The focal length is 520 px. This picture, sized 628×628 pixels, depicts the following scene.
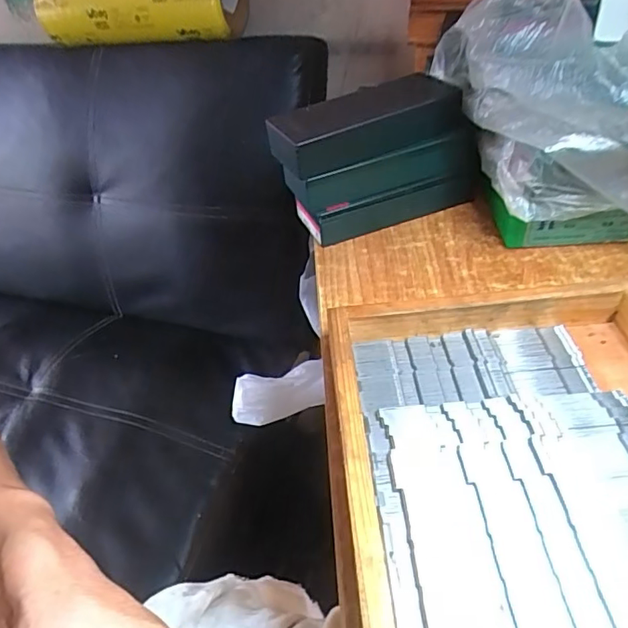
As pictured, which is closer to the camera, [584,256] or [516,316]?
[516,316]

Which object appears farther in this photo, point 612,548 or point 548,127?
point 548,127

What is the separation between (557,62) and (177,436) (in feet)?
2.078

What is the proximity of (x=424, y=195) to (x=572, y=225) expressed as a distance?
0.392ft

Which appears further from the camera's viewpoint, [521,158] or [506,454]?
[521,158]

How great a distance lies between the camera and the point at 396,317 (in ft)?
1.079

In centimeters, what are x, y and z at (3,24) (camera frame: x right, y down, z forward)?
(-59.8, -55.7, 99.2)

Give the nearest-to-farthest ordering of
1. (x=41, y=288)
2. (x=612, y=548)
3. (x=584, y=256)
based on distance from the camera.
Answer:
1. (x=612, y=548)
2. (x=584, y=256)
3. (x=41, y=288)

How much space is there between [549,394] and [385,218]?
208 mm

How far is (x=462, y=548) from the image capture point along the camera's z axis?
0.785 ft

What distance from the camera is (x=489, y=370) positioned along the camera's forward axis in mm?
317

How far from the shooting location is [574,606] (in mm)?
217

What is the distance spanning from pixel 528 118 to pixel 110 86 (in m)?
0.685

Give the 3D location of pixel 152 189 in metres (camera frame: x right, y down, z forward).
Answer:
(-0.259, -0.199, 0.827)

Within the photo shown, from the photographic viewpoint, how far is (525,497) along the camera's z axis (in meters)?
0.255

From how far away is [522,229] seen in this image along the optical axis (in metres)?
0.401

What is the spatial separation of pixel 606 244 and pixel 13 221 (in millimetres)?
984

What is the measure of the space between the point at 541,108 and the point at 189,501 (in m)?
0.591

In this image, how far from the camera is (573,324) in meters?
0.341

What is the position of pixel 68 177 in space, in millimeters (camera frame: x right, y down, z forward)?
(-425, -237, 892)

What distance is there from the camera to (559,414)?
0.288 meters

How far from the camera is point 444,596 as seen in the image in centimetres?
22.5

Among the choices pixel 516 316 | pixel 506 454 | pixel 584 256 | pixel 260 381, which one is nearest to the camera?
pixel 506 454
